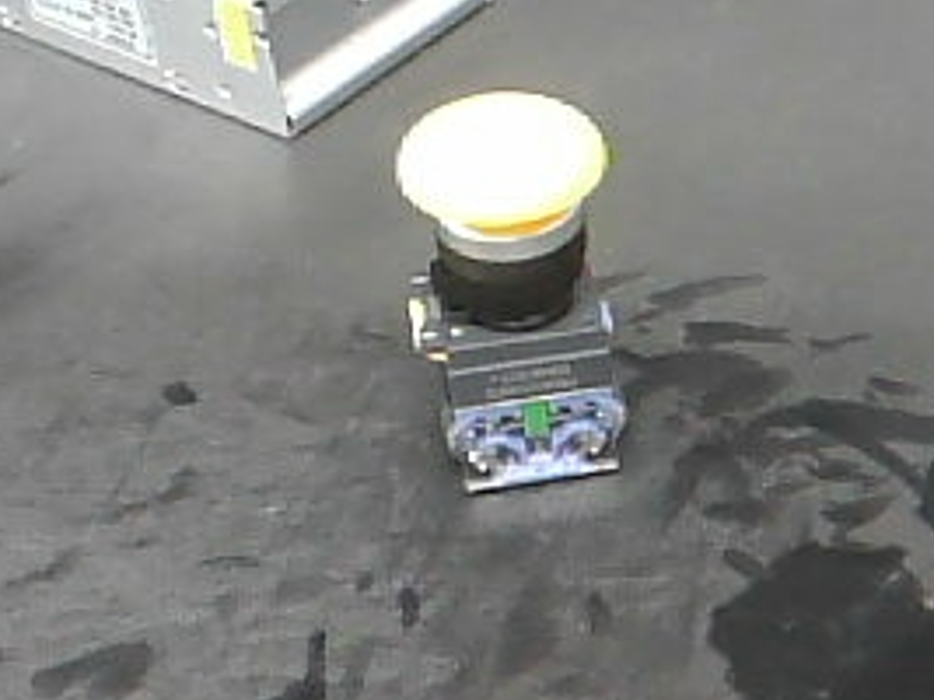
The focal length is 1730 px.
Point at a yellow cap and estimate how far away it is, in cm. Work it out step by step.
Position in the image: (501, 166)
Endpoints: (397, 164), (606, 164)
Apparent size = 606 - 397 = 209 px
Actual size ≈ 3.9 cm
Distance from the camera = focal length · actual size / apparent size = 1730 · 3.9 / 209 = 32.3 cm
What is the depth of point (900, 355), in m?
0.393
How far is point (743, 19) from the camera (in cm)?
50.4
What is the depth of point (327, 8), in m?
0.458
